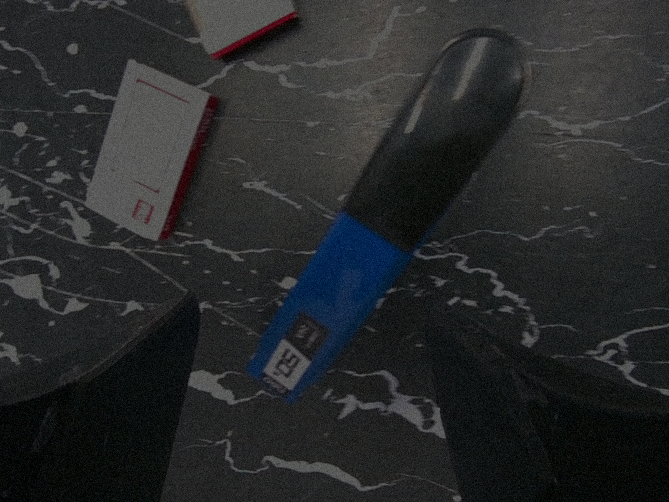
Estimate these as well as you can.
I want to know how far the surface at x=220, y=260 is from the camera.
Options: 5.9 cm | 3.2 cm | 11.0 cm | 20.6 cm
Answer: 20.6 cm
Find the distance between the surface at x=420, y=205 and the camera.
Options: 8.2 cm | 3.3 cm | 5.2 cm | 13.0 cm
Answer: 13.0 cm
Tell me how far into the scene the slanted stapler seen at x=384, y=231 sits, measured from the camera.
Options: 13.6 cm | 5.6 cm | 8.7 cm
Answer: 13.6 cm
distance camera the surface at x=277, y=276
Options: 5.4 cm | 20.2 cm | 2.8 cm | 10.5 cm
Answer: 20.2 cm
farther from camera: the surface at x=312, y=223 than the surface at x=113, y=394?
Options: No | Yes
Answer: Yes
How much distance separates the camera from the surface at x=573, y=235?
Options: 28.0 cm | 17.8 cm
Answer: 17.8 cm
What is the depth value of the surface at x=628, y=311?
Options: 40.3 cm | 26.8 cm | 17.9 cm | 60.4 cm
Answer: 17.9 cm
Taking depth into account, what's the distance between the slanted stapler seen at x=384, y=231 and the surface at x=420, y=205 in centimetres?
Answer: 1.4 cm
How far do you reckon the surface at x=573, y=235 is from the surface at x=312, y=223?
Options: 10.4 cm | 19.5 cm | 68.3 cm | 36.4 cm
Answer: 10.4 cm
